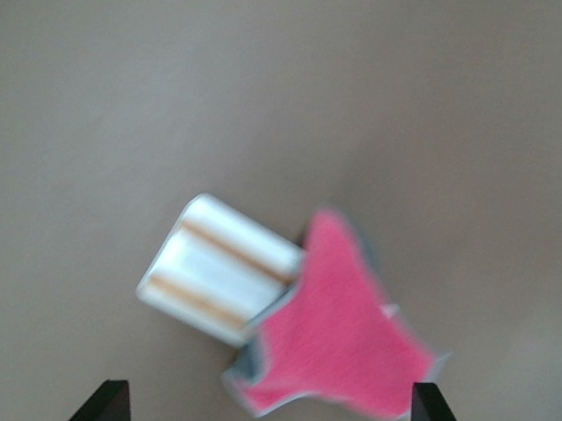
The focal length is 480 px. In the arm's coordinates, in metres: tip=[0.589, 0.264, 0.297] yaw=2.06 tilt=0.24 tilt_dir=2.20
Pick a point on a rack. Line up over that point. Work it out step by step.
Rack: at (219, 266)
Going straight down, the gripper lands at: (221, 261)
Gap right in the picture ≈ -0.001 m
Gap up in the picture ≈ -0.005 m
Picture right, in the arm's axes = (cos(yaw), sin(yaw)) = (cos(2.06), sin(2.06)) = (-0.470, 0.883)
Picture up, in the arm's axes = (-sin(yaw), cos(yaw)) = (-0.883, -0.470)
Move = gap right * picture right + gap up * picture up = -0.001 * (-0.470, 0.883) + (-0.005) * (-0.883, -0.470) = (0.005, 0.001) m
New position = tip + move = (0.589, 0.264) + (0.005, 0.001) = (0.594, 0.265) m
Length of the move = sqrt(0.005^2 + 0.001^2) = 0.005 m
Lined up before moving (within 0.02 m)? 0.005 < 0.02, so yes
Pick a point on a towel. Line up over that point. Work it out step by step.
Towel: at (335, 335)
Going straight down, the gripper lands at: (221, 261)
Gap right in the picture ≈ 0.086 m
Gap up in the picture ≈ -0.054 m
Picture right, in the arm's axes = (cos(yaw), sin(yaw)) = (cos(2.06), sin(2.06)) = (-0.470, 0.883)
Picture up, in the arm's axes = (-sin(yaw), cos(yaw)) = (-0.883, -0.470)
Move = gap right * picture right + gap up * picture up = 0.086 * (-0.470, 0.883) + (-0.054) * (-0.883, -0.470) = (0.007, 0.101) m
New position = tip + move = (0.589, 0.264) + (0.007, 0.101) = (0.596, 0.365) m
Length of the move = sqrt(0.007^2 + 0.101^2) = 0.101 m
Lined up before moving (within 0.02 m)? 0.101 >= 0.02, so no
